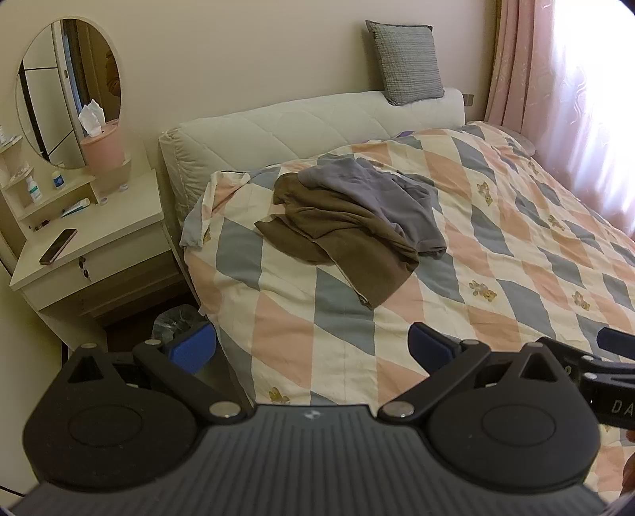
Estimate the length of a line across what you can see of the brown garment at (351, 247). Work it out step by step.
Physical size: about 36.6 cm
Edges: (273, 197), (404, 281)
Size in the image = sqrt((404 - 273)^2 + (281 - 197)^2) = 156 px
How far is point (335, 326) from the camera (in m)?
0.57
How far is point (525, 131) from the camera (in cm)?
149.9
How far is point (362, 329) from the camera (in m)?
0.57
